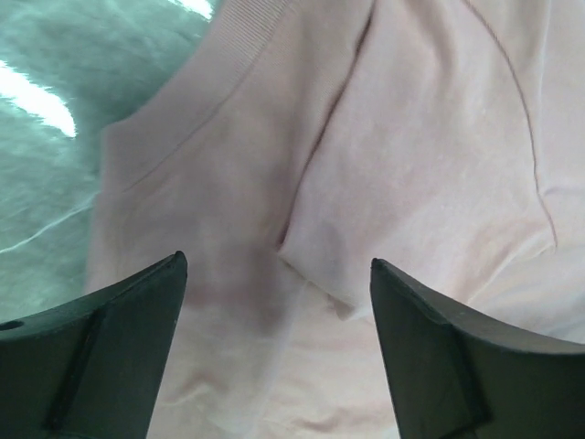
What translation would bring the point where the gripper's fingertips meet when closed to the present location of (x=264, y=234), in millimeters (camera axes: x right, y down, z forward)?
(-7, -11, 31)

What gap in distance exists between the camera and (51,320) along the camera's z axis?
3.08 inches

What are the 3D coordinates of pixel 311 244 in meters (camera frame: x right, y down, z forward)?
(0.011, 0.012, 0.193)

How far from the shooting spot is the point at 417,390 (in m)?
0.09

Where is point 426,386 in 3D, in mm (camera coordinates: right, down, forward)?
(33, 40, 87)

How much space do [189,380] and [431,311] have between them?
173mm

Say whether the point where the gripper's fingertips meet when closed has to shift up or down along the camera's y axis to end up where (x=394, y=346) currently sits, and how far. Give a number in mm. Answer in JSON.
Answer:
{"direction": "down", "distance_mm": 22}

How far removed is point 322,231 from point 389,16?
0.10 m

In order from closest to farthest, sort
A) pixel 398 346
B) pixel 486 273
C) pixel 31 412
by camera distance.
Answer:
pixel 31 412
pixel 398 346
pixel 486 273

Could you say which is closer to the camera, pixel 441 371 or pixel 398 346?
pixel 441 371

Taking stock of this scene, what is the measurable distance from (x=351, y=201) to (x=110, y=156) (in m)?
0.12

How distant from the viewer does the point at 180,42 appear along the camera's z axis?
0.14m

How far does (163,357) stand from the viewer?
4.90 inches

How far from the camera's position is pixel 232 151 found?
16.0 centimetres

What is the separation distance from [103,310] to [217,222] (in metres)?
0.09

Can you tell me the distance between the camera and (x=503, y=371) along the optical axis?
0.181ft

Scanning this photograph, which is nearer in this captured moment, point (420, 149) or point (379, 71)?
point (379, 71)

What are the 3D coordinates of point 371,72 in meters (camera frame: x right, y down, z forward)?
(0.035, -0.066, 0.157)

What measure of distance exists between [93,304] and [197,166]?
0.270 ft

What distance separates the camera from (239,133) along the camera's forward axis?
0.16m

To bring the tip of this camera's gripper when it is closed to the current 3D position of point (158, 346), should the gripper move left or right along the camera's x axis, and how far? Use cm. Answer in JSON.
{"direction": "left", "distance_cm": 3.9}

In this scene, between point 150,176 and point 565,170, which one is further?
point 565,170

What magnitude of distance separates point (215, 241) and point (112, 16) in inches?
3.89

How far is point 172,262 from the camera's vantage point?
0.441ft

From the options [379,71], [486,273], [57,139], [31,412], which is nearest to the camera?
[31,412]

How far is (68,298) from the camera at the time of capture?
0.17 m

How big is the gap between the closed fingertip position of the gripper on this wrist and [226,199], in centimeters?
4.1
